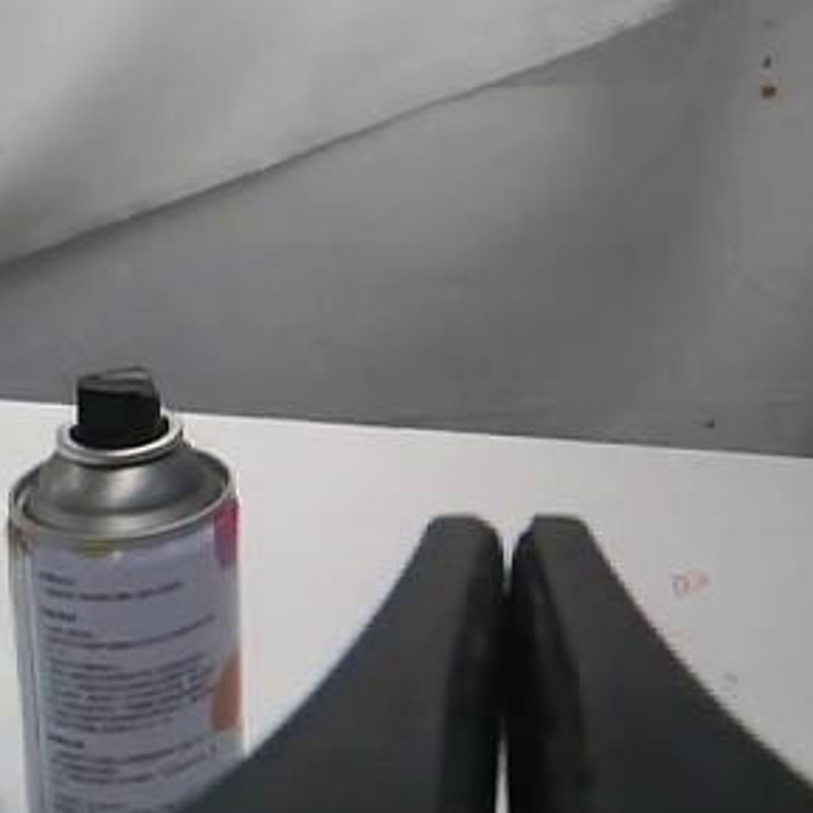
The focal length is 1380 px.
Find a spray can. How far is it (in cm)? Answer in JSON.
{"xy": [125, 620], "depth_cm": 36.0}
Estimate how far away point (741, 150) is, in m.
0.949
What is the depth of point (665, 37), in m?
0.923
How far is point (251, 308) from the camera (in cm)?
100.7
